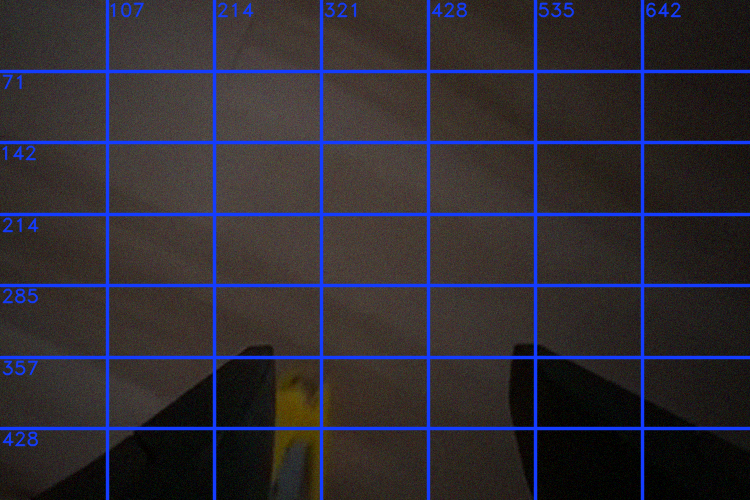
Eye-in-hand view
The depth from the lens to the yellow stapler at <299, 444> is 0.185 metres.
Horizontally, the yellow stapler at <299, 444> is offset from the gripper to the left.
